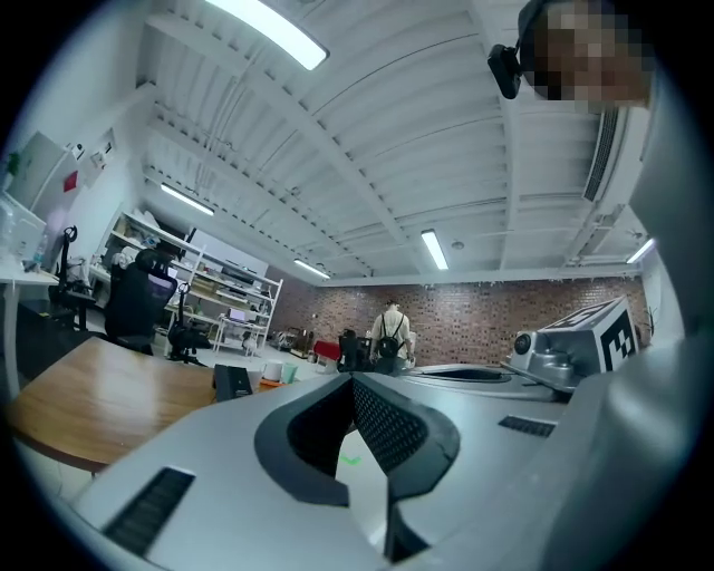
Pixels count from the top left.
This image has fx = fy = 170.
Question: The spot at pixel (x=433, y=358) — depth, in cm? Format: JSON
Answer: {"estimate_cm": 292.3}

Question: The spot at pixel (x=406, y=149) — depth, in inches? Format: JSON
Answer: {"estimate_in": 59.3}

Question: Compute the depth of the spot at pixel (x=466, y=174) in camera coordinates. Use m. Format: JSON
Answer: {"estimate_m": 1.565}

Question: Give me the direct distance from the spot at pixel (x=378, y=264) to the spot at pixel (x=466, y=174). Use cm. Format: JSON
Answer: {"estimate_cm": 293.1}

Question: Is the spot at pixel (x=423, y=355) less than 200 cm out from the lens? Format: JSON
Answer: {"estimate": false}

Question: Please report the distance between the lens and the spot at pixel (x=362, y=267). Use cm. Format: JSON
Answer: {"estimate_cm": 438.6}

